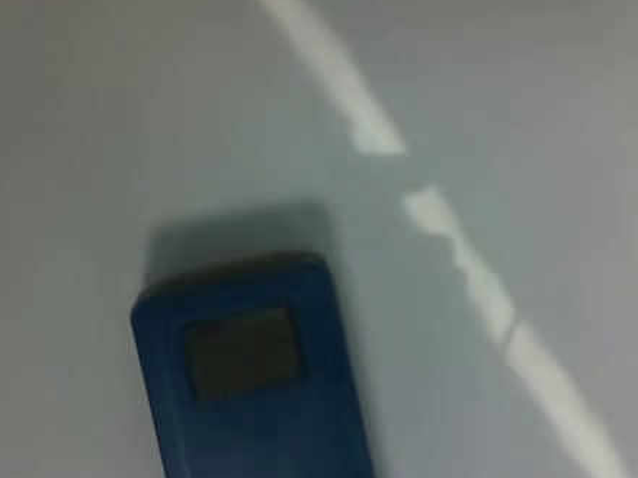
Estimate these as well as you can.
- Is the surface at (362, 323) more distant from the camera than 20 in?
- no
- Using depth, how far is the surface at (362, 323) from the surface at (494, 25)?
- 3.9 in
- what depth is the surface at (494, 25) at
- 10.6 in
- Based on this photo, what's the distance between the surface at (477, 252) and the surface at (239, 429)?
- 3.5 in
- Report the depth value at the surface at (195, 183).
- 10.4 in
- In this picture, how far from the camera is the surface at (326, 455)?
- 9.5 in
- Could you estimate how far the surface at (477, 252) is from the camera?
- 10.5 in
- I want to know how far the surface at (195, 183) is from the surface at (22, 236).
- 2.1 in
